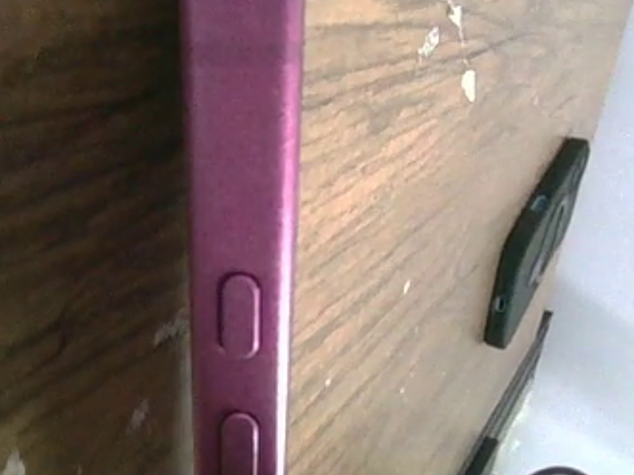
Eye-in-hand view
**Judge whether the spot at pixel (257, 439) lies more than 0.1 meters away from the camera. True or false?**
false

**What's the camera's distance to the spot at pixel (217, 341) (m)?**
Maybe 0.069 meters.

**Please determine how far apart the spot at pixel (472, 106) and the spot at pixel (2, 200) are. Use m.**
Close to 0.208 meters.

